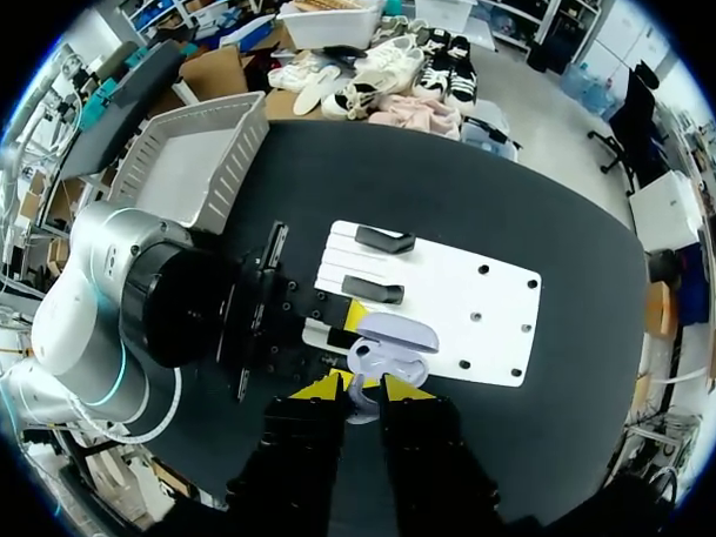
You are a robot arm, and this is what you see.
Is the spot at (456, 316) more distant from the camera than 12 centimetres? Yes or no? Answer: Yes.
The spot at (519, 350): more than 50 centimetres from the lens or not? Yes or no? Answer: No.
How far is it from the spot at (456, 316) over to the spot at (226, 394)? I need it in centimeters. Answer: 33.1
